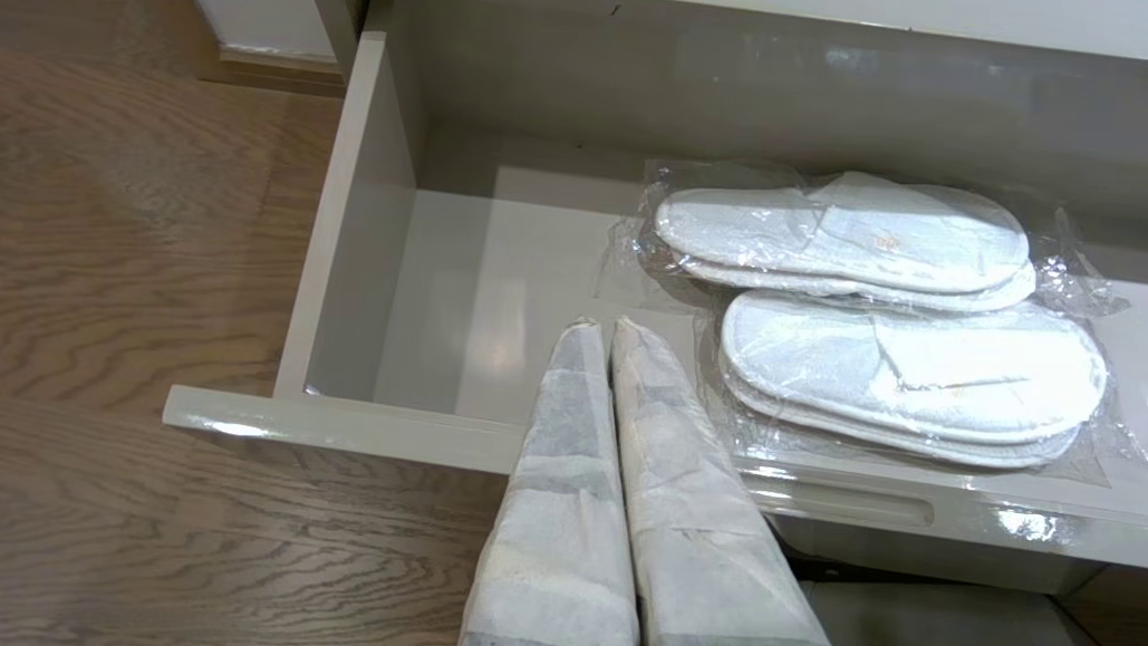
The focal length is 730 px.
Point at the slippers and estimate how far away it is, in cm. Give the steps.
Position in the image: (900, 326)
Endpoints: (730, 374), (1103, 388)
Size in pixels = sqrt((1103 - 730)^2 + (388 - 374)^2) = 373 px
Actual size: about 26.2 cm
Distance from the camera = focal length * actual size / size in pixels = 730 * 26.2 / 373 = 51.3 cm
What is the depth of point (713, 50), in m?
0.45
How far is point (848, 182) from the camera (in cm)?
55.7
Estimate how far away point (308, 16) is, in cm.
97.5
